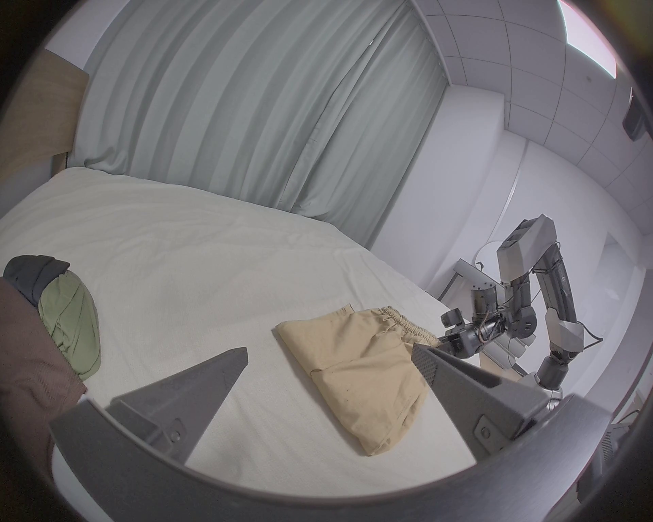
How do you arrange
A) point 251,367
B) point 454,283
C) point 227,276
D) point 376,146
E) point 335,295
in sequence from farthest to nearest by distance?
point 454,283, point 376,146, point 335,295, point 227,276, point 251,367

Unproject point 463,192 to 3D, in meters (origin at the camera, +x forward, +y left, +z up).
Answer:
(1.606, -1.551, 0.785)

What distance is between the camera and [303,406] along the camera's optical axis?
193 millimetres

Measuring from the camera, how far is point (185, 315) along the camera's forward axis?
8.69 inches

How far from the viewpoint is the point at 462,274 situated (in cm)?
184.7

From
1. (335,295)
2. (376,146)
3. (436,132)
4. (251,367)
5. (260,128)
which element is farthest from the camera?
(436,132)

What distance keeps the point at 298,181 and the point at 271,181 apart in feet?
0.619

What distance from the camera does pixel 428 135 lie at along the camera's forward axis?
1716 mm

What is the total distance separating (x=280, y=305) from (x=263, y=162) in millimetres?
1044

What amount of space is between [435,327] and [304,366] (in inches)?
22.58

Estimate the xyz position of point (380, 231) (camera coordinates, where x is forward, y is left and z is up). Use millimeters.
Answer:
(2202, -697, 386)

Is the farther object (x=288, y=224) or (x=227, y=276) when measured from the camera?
(x=288, y=224)

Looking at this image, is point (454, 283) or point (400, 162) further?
point (454, 283)

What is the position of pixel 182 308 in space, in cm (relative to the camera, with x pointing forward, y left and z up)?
(22.7, 22.8, -7.4)

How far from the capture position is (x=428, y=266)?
1.928 metres

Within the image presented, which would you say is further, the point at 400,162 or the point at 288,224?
the point at 400,162

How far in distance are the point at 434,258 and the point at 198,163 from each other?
93.29 inches

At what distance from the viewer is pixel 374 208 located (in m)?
1.924

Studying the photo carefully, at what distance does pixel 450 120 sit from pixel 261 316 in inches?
109.03

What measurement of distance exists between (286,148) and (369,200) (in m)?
1.040

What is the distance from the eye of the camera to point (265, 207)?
1155 mm

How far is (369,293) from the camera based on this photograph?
60.2cm

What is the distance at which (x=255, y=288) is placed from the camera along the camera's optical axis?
0.363m
